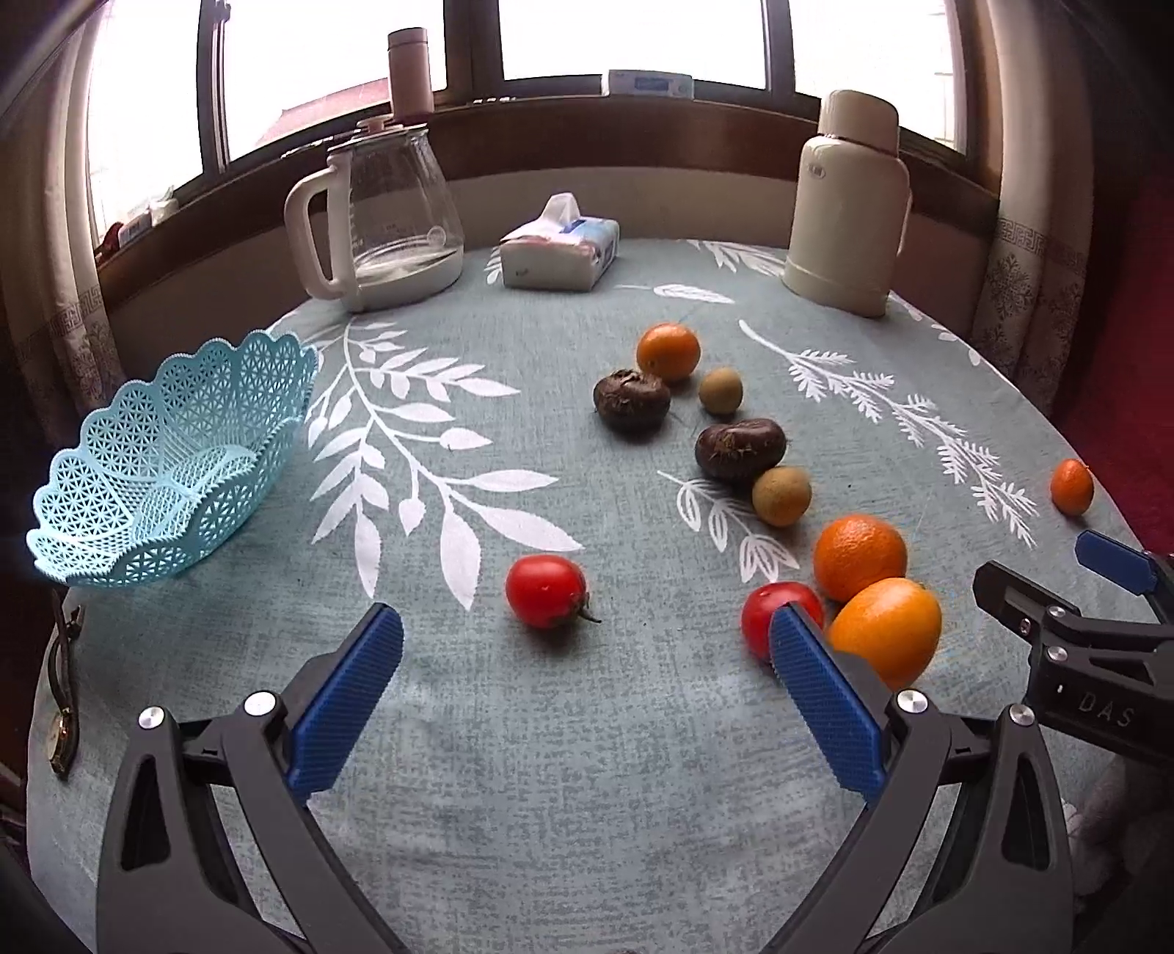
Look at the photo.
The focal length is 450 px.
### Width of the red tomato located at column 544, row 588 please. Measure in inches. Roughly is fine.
Probably around 1 inch.

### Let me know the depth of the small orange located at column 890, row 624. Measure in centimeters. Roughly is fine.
Close to 11 centimeters.

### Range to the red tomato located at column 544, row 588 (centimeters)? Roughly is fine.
Around 14 centimeters.

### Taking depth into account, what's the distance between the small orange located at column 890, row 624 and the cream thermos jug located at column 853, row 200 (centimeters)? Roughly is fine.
It's about 41 centimeters.

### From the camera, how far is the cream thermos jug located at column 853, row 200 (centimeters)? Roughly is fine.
Roughly 32 centimeters.

